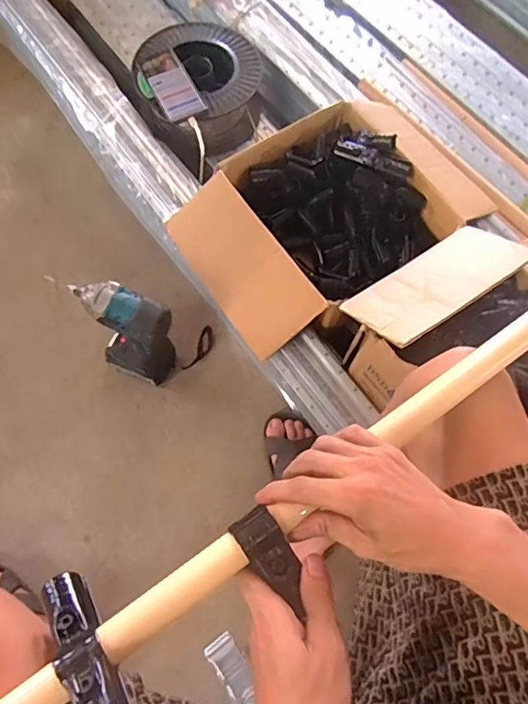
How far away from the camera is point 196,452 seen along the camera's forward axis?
3.071 feet

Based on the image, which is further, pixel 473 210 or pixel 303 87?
pixel 303 87

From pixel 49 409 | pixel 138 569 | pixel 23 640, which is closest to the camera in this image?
pixel 23 640

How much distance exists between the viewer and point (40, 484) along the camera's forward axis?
91.5 cm

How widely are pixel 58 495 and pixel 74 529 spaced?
0.07m

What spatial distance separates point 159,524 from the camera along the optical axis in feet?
2.92

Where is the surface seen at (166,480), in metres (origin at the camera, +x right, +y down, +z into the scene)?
(-0.168, 0.221, 0.922)

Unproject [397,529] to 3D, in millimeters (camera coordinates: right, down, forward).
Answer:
(89, 119, 359)

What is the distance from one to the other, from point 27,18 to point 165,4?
0.31 m

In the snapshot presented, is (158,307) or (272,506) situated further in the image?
(158,307)

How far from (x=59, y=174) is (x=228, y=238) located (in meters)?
0.53

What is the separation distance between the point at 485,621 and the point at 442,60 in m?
1.15

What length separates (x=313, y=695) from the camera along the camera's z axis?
329mm

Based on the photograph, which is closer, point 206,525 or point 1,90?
point 206,525

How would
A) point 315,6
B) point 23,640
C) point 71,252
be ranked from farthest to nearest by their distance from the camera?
point 315,6 → point 71,252 → point 23,640

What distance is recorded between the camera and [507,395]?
1.612 feet

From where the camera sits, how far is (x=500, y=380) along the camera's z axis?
49.5 centimetres

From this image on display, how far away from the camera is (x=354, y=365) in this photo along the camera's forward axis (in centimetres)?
81.4

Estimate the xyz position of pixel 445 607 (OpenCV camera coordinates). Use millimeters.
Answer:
(144, 203, 428)

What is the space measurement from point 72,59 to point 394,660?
3.701ft

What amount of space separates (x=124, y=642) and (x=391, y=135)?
843 mm

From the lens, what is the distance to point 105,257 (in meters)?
1.06

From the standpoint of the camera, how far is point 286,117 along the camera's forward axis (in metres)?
1.10
